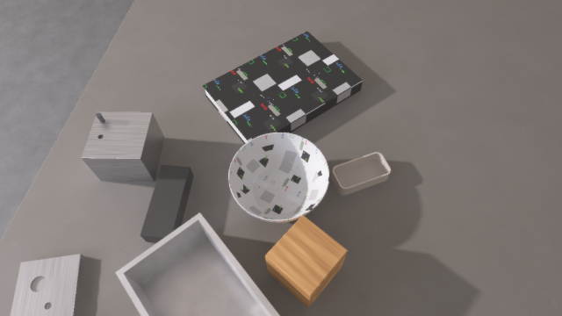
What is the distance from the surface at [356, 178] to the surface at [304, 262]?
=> approximately 16.8 cm
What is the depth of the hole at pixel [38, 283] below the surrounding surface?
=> approximately 0.3 cm
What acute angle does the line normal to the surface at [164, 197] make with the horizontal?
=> approximately 90°
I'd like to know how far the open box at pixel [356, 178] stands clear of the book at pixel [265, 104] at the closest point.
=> approximately 9.1 cm
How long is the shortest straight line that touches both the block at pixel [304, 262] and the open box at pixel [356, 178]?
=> approximately 7.9 cm
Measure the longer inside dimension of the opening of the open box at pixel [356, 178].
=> approximately 7.2 cm
